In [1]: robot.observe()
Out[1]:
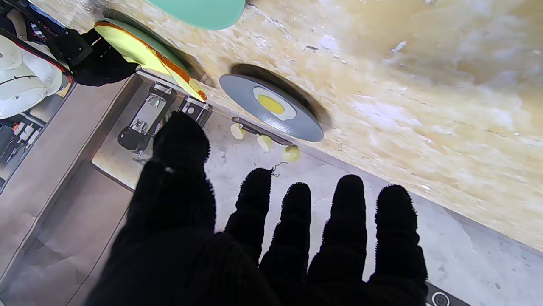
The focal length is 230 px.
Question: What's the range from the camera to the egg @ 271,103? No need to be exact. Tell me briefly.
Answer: 36 centimetres, roughly.

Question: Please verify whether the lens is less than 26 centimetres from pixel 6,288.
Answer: Nope

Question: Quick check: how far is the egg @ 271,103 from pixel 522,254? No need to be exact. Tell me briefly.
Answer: About 54 centimetres.

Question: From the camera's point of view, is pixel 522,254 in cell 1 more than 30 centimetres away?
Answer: Yep

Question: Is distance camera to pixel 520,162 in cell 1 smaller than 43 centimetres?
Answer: Yep

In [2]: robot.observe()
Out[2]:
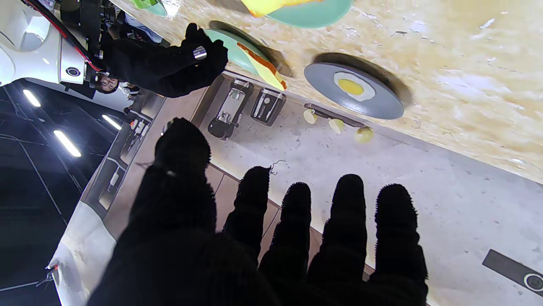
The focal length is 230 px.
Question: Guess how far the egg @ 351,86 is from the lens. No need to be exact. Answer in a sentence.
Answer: It's 40 centimetres away.

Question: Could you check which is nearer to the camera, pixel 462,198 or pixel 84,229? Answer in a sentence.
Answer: It looks like pixel 462,198 is nearer.

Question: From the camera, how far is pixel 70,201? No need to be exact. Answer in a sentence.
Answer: The camera is 314 centimetres from pixel 70,201.

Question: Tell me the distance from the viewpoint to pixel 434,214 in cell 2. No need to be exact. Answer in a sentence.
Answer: The depth is 52 centimetres.

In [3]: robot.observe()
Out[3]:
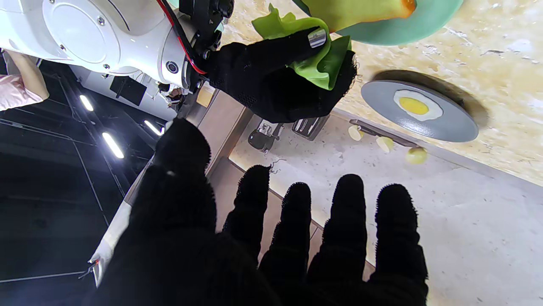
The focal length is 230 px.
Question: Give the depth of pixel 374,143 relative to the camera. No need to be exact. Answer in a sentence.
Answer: That's 63 centimetres.

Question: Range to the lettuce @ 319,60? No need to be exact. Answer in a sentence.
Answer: I'd estimate 20 centimetres.

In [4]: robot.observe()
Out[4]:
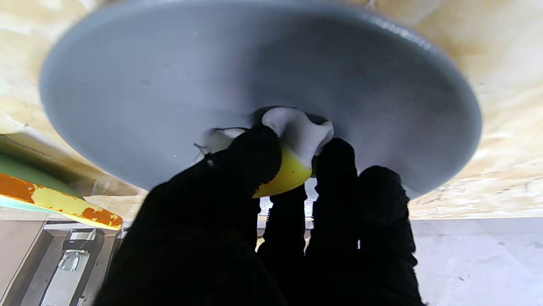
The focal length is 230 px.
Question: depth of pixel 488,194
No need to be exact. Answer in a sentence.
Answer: Pixel 488,194 sits about 19 centimetres away.

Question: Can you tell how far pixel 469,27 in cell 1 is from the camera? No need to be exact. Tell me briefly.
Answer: 11 centimetres, roughly.

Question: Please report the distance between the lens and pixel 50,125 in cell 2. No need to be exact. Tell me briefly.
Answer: Roughly 401 centimetres from the viewpoint.

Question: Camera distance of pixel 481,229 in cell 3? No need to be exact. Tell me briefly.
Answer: Somewhere near 48 centimetres.

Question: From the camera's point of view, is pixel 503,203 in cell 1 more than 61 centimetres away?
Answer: Nope

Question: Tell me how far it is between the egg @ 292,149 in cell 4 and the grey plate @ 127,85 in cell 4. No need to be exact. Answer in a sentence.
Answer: It comes to 7 centimetres.

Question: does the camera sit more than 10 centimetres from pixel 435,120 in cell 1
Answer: Yep

